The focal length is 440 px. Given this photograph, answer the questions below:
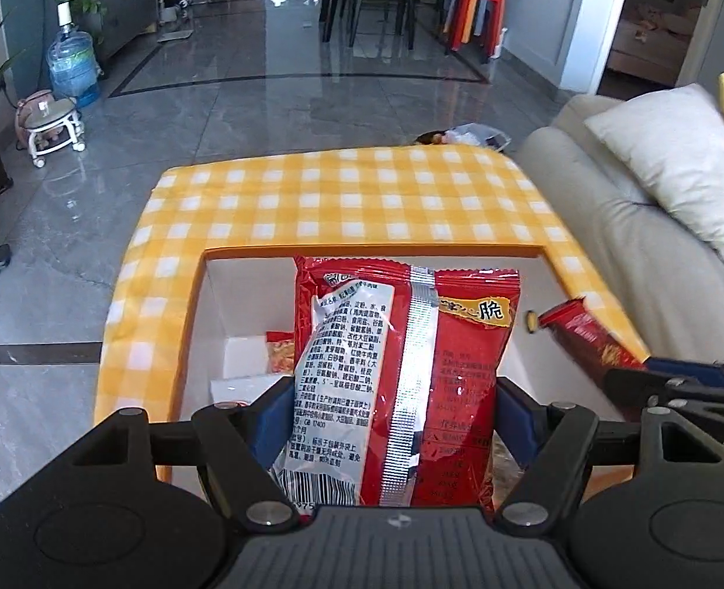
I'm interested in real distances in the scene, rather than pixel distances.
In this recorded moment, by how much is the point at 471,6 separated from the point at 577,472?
9.067 ft

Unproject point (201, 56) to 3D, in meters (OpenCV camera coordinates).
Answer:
(-1.005, -1.428, 2.249)

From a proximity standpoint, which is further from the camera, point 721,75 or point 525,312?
point 721,75

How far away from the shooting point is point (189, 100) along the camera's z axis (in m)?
1.765

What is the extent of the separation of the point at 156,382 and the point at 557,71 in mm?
2433

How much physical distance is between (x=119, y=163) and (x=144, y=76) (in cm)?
104.6

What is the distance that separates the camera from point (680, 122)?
60.6cm

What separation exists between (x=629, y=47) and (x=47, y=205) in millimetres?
3618

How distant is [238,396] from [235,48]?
269.2 cm

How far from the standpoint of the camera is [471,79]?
218.6 centimetres

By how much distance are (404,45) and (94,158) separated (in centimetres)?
206.3

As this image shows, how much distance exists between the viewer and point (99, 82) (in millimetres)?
1966

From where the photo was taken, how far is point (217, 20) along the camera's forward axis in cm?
297.7

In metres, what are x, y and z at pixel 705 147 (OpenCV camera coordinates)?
(0.619, -0.268, 0.578)

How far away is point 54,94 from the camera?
5.209 ft

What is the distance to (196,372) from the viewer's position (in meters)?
0.297

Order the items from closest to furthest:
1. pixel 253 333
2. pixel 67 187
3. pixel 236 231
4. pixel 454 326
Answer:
pixel 454 326
pixel 253 333
pixel 236 231
pixel 67 187

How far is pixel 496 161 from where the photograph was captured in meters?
0.683

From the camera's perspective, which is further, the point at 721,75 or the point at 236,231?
the point at 721,75

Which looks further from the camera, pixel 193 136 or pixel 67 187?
pixel 193 136

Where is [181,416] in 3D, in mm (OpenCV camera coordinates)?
(-114, 76, 250)

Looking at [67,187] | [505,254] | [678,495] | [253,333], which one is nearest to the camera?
[678,495]

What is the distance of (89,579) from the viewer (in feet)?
0.135
